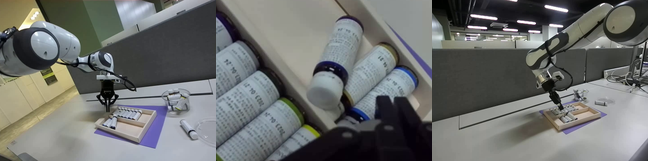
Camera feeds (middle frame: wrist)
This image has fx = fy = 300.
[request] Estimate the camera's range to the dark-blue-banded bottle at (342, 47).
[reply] Looks like 20.4 cm.
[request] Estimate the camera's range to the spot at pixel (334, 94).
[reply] Looks like 18.8 cm.
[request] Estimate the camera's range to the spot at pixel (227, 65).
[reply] Looks like 18.7 cm.
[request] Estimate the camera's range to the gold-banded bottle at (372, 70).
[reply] Looks like 22.0 cm.
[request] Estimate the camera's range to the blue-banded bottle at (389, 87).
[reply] Looks like 22.1 cm.
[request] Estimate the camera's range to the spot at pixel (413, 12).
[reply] Looks like 28.5 cm.
